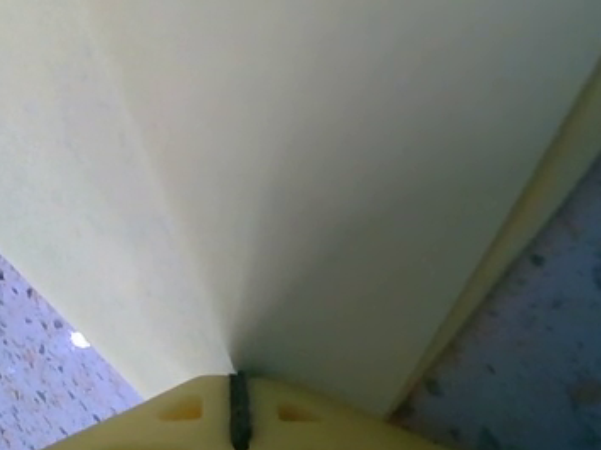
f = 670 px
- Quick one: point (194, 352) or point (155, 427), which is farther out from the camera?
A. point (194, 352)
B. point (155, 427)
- A
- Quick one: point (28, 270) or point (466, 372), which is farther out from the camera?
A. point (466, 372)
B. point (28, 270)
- B
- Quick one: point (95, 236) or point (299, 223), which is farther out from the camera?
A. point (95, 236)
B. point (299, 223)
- A
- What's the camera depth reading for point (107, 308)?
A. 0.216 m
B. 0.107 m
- B
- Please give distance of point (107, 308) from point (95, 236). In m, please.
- 0.013 m
